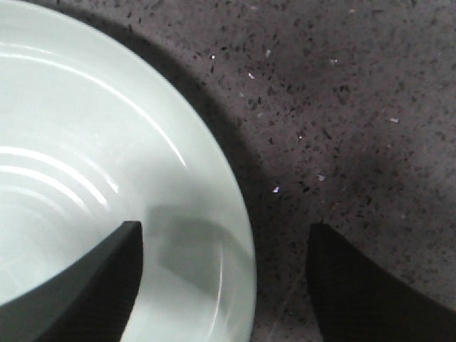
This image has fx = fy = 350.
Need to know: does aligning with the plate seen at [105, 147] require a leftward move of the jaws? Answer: yes
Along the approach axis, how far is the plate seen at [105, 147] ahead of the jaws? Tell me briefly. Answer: About 21 mm along the axis.
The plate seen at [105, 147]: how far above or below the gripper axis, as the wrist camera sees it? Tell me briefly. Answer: Shift 28 mm up to line up.
